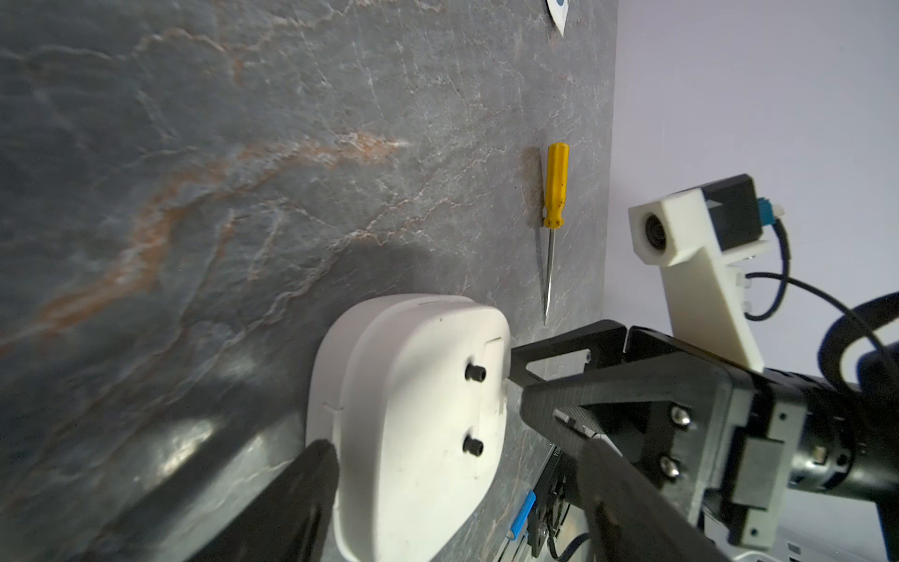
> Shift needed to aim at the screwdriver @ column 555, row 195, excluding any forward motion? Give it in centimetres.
8.9cm to the right, then 2.4cm up.
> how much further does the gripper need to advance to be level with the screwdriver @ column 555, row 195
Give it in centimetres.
Approximately 21.4cm.
